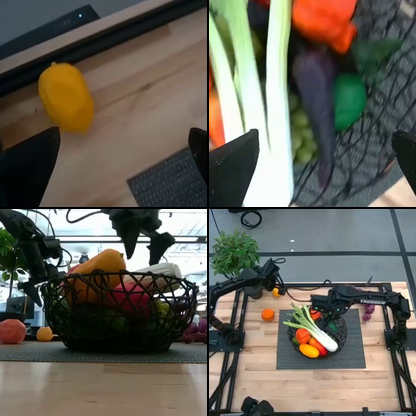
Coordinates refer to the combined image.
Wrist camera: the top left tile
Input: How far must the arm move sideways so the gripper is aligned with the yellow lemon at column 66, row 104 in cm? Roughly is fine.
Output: 5 centimeters left
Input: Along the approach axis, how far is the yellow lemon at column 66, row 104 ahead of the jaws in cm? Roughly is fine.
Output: 8 centimeters
